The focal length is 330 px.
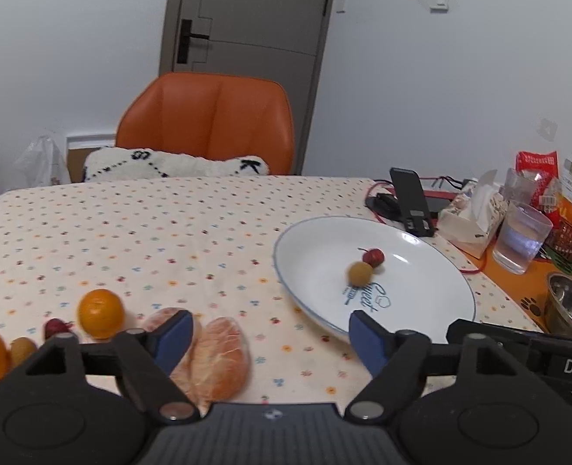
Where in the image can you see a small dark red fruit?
(56, 328)

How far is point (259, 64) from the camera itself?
5.152 feet

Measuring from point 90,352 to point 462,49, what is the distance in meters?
1.215

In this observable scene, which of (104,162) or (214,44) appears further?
(214,44)

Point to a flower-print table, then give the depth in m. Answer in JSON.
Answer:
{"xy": [171, 244], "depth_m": 0.341}

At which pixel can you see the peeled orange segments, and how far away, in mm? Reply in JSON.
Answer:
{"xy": [223, 355], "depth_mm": 208}

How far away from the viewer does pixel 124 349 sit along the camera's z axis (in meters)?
0.082

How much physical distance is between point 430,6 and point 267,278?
4.035 ft

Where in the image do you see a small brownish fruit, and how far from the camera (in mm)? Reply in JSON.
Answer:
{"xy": [22, 350], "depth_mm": 159}

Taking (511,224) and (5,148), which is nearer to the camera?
(511,224)

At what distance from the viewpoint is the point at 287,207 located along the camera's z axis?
18.75 inches

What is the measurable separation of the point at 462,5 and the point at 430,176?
0.663 metres

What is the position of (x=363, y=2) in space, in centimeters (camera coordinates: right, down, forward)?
(39.2, -113.0, 126.1)

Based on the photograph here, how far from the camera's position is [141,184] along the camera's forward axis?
469mm

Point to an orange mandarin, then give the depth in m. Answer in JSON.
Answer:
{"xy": [100, 313], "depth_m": 0.202}

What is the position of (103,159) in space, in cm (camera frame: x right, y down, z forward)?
(-45.2, -18.4, 69.8)

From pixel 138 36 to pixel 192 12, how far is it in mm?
289

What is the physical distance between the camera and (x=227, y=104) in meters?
0.796

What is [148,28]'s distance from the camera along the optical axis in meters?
1.256

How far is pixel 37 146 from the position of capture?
1108 millimetres

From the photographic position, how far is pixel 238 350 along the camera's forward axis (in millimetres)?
210

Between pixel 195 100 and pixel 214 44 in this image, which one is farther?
pixel 214 44
